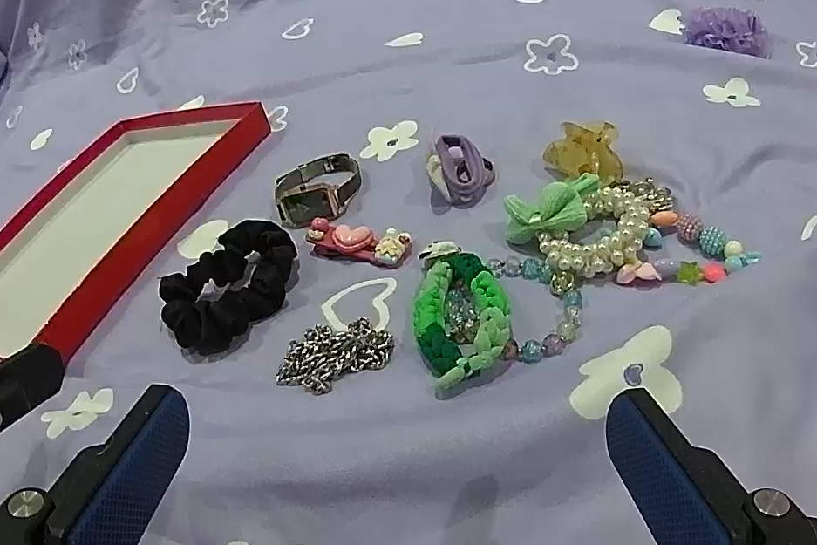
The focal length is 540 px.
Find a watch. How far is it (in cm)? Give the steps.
Pixel: (303, 201)
Edges: (276, 200), (361, 180)
Apparent size = √((361 − 276)² + (200 − 180)²) = 87 px
Real size ≈ 5.5 cm
Distance = focal length × real size ÷ apparent size = 540 × 5.5 ÷ 87 = 34.1 cm
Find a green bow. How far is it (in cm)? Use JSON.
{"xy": [560, 209], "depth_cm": 24.6}
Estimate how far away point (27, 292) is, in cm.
35.8
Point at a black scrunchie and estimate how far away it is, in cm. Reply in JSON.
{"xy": [207, 327], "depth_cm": 24.4}
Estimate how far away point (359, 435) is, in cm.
17.9
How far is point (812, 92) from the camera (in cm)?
28.3
